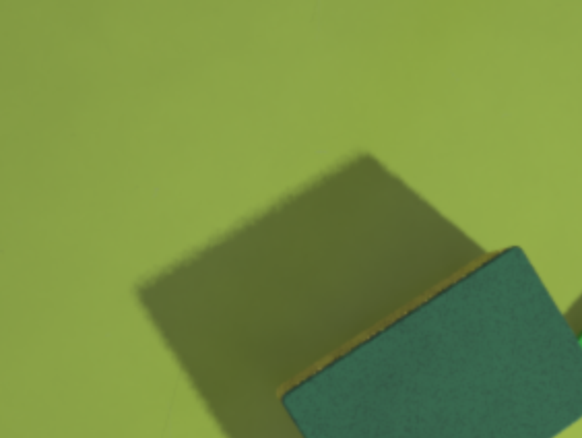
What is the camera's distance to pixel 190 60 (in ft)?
1.21

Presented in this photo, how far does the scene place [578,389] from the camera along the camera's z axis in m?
0.32

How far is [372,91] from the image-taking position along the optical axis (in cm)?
37.2

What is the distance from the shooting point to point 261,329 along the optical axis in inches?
14.01

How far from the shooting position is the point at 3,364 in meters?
0.35

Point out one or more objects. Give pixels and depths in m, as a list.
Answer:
- sponge (442, 395): 0.318 m

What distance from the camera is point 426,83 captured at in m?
0.37

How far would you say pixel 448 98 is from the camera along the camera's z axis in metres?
0.37

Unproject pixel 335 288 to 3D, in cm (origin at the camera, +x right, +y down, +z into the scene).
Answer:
(2.0, 3.0, 36.0)

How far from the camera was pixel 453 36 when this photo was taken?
1.239 ft
